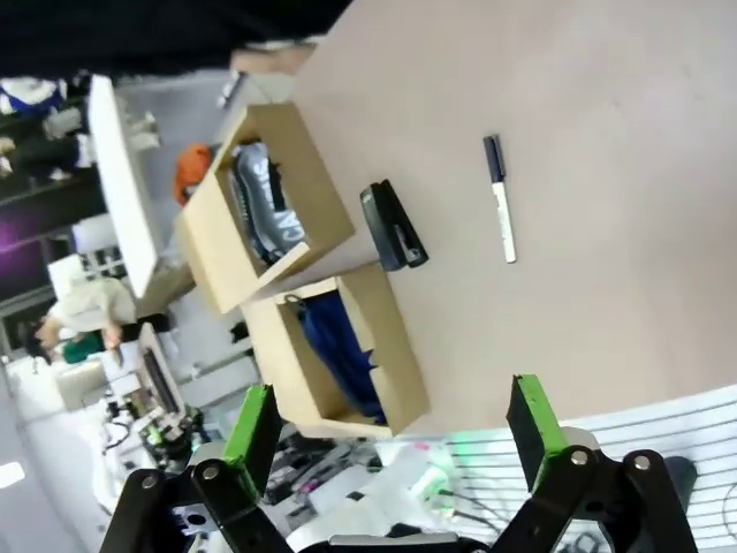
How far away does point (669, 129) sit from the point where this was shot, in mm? 281
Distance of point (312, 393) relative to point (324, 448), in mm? 1882
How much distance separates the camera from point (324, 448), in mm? 2397
